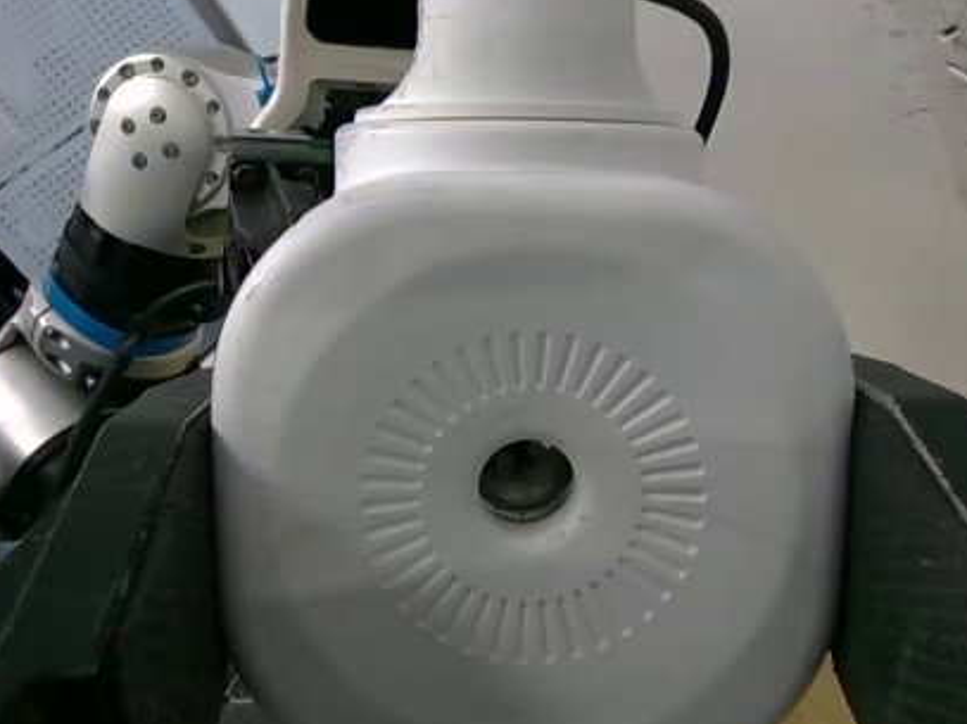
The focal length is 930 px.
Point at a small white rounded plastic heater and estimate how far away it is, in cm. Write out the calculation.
Location: (535, 390)
Edges: (215, 384), (851, 384)
Size in the image = 851 − 215 = 636 px
Physical size ≈ 5.5 cm
Depth = focal length × physical size / size in the image = 930 × 5.5 / 636 = 8.0 cm
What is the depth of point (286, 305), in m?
0.077
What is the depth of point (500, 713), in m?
0.081
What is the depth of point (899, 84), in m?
0.337
